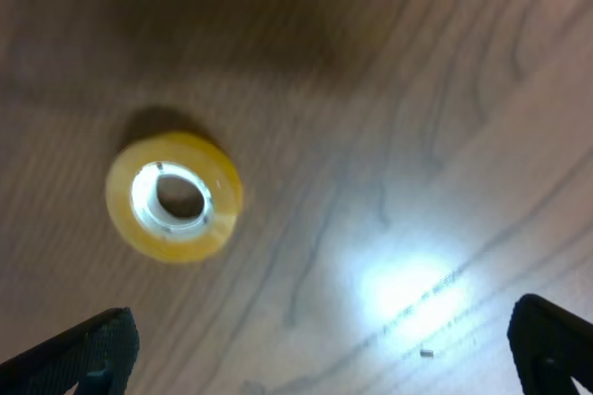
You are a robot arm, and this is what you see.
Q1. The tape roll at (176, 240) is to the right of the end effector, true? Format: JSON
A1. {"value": false}

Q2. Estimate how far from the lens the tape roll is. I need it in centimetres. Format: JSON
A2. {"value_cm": 16.0}

